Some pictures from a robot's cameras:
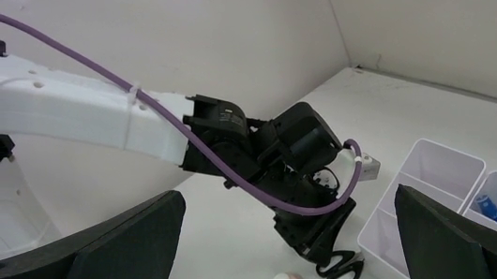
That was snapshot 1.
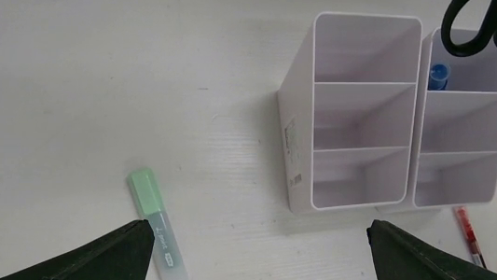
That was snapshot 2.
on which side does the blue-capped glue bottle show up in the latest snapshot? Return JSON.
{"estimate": "right"}
